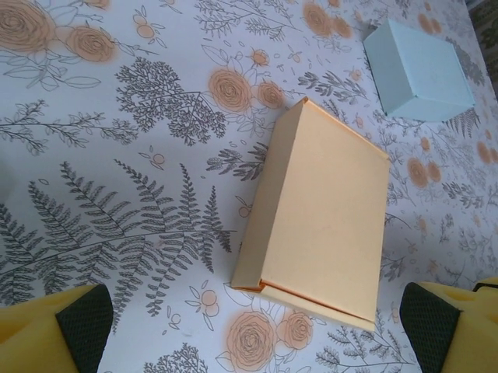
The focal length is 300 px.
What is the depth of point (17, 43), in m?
0.181
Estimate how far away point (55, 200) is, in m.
0.171
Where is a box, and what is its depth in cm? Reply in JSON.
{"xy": [327, 210], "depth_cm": 22.0}
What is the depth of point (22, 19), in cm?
18.6
